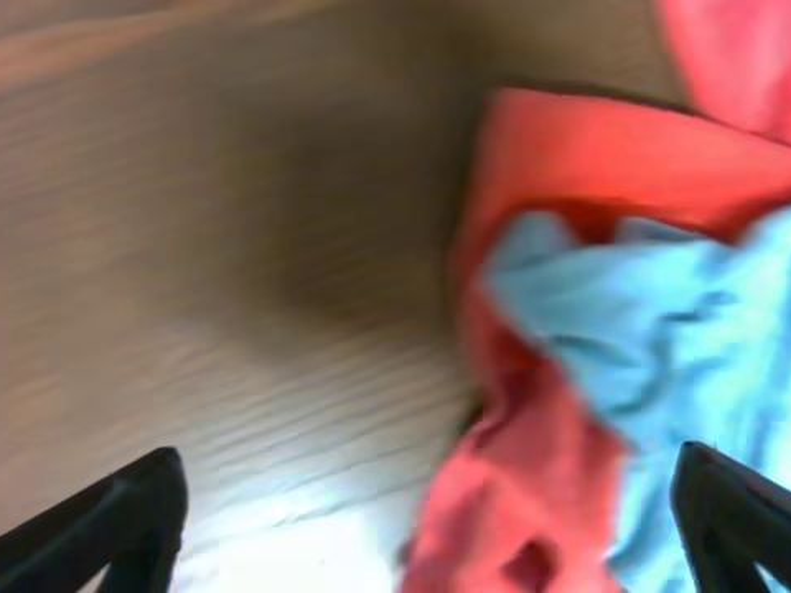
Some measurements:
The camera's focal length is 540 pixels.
Q: What distance is the blue fabric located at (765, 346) from the robot's fingertips? A rough figure will do.
A: I estimate 15 centimetres.
